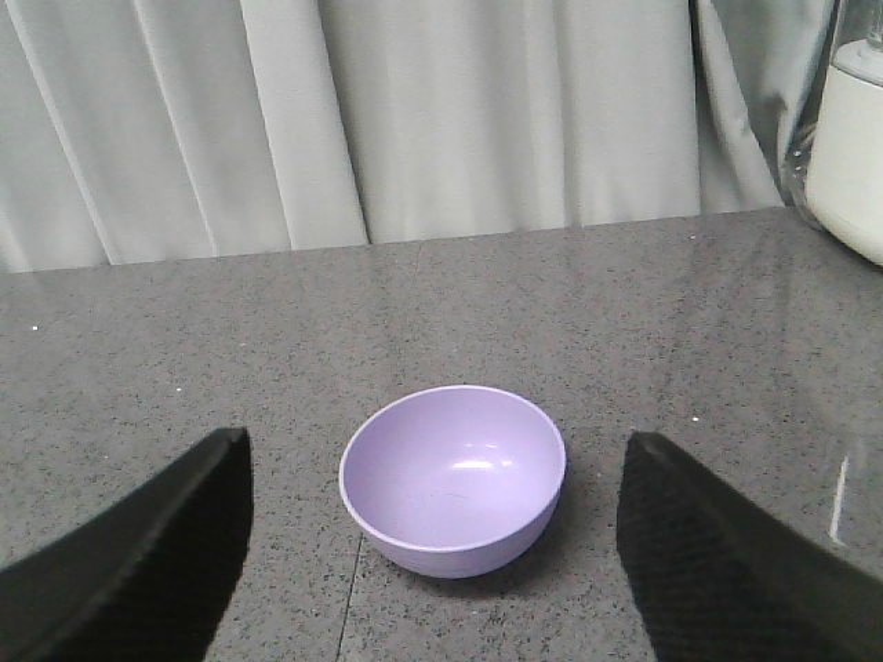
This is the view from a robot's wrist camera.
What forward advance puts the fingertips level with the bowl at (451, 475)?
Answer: Approximately 11.0 in.
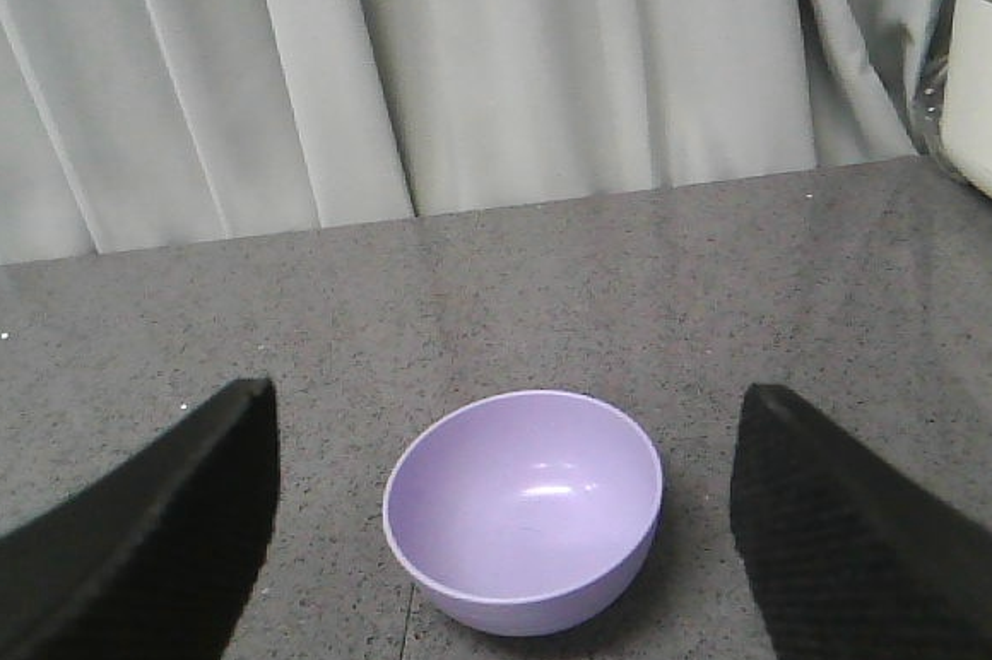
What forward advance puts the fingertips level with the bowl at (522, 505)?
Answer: Approximately 10.4 in.
